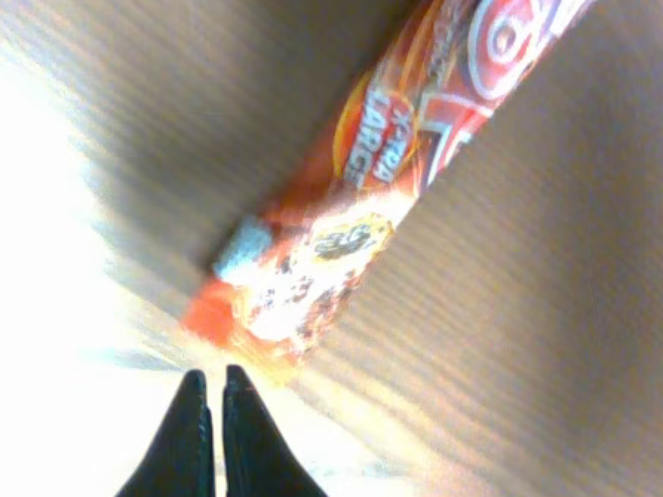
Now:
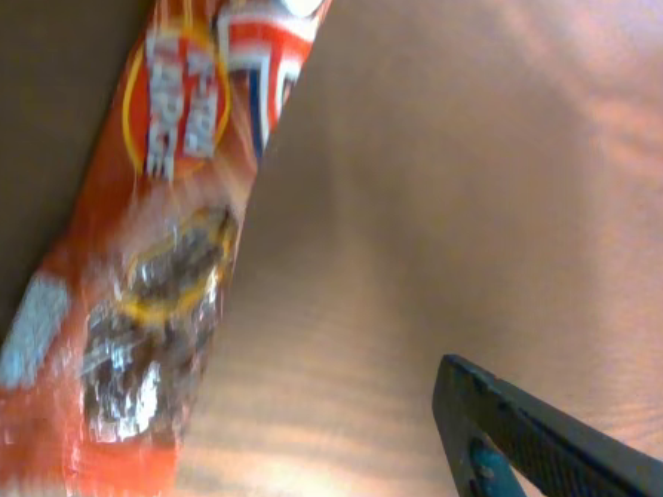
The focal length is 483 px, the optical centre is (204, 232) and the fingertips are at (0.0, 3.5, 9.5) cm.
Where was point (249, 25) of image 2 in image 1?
[444, 103]
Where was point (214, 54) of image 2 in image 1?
[413, 115]
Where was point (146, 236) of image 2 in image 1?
[332, 219]
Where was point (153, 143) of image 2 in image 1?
[353, 160]
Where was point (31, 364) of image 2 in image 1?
[237, 271]
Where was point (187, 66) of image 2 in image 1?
[392, 116]
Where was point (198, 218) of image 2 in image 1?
[368, 219]
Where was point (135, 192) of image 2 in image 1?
[332, 188]
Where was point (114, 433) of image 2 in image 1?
[265, 333]
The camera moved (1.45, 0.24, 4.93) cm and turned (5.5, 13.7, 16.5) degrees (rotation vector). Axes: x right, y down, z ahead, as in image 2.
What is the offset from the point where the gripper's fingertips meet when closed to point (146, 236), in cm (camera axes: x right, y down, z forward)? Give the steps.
Same point in image 1: (332, 219)
Lens distortion: small
Corrected for the turn = (332, 219) rotated by (-5.5, -13.7, -16.5) degrees = (213, 246)
Shift in x = 213 - 146 = 67 px
Pixels from centre = 213 - 204 = 9 px
Depth = (focal length * move right - pixels from centre * move ahead) / shift = (483 * 1.45 - 9 * 4.93) / 67 = (700.35 - 44.37) / 67 = 655.98 / 67 = 9.8 cm
Right of the camera = (x - centre x) * depth / focal length = (146 - 204) * 9.8 / 483 = -1.2 cm
Down from the camera = (y - centre y) * depth / focal length = (236 - 232) * 9.8 / 483 = 0.1 cm
Offset = (right, down, depth) - fingertips = (-1.2, 0.1, 9.8) - (0.0, 3.5, 9.5) = (-1.2, -3.4, 0.3) cm
Between the fingers? no
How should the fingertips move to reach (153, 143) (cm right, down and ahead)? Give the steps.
Same point in image 1: (353, 160)
Lens distortion: small
Corrected for the turn = (353, 160) rotated by (-5.5, -13.7, -16.5) degrees = (215, 187)
Shift in x = 215 - 153 = 62 px
Pixels from centre = 215 - 204 = 11 px
Depth = (focal length * move right - pixels from centre * move ahead) / shift = (483 * 1.45 - 11 * 4.93) / 62 = (700.35 - 54.23) / 62 = 646.12 / 62 = 10.4 cm
Right of the camera = (x - centre x) * depth / focal length = (153 - 204) * 10.4 / 483 = -1.1 cm
Down from the camera = (y - centre y) * depth / focal length = (143 - 232) * 10.4 / 483 = -1.9 cm
Offset = (right, down, depth) - fingertips = (-1.1, -1.9, 10.4) - (0.0, 3.5, 9.5) = (-1.1, -5.4, 0.9) cm
Between the fingers? no
